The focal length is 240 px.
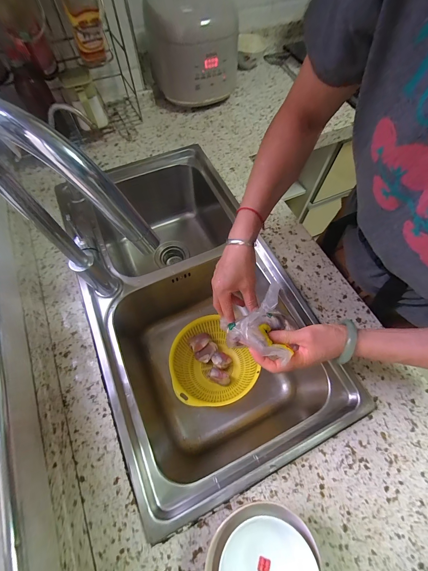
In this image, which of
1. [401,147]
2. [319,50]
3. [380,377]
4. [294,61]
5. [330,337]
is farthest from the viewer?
[294,61]

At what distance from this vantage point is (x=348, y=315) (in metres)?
0.466

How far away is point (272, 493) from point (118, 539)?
0.224 m

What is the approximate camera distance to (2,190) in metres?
0.255

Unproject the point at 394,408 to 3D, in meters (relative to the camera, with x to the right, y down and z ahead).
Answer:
(0.305, 0.208, 0.394)

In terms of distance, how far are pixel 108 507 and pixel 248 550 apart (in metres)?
0.203

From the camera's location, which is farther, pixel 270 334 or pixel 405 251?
pixel 270 334

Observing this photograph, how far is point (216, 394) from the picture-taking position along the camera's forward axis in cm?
56.4

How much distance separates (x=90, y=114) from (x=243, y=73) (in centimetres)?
58.3

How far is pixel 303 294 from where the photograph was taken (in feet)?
1.593

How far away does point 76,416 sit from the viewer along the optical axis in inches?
15.09

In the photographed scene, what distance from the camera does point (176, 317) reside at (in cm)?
65.0

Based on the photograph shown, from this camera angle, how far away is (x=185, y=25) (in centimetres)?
60.9

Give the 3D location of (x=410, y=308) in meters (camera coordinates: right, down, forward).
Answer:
(0.329, 0.039, 0.398)

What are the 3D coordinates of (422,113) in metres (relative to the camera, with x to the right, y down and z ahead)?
(0.170, -0.139, 0.200)

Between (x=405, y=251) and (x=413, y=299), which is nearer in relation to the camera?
(x=405, y=251)

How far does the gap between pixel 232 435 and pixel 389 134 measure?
569 mm

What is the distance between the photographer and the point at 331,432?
1.220 feet

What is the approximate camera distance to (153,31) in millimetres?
607

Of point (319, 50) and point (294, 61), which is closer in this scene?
point (319, 50)

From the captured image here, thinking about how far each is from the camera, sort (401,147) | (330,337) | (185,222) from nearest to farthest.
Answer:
(401,147), (330,337), (185,222)

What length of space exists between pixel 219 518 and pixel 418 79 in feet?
1.763

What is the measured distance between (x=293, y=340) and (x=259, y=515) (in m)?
0.223
